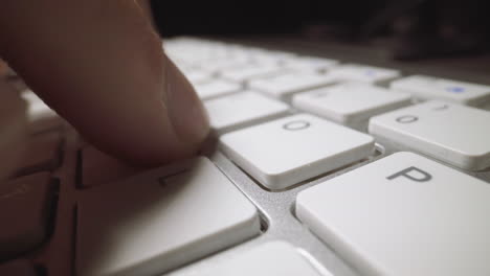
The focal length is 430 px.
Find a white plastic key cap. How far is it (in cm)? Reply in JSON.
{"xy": [294, 148], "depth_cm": 5.5}
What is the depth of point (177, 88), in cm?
5.3
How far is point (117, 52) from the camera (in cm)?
4.5
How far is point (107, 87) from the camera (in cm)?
4.6
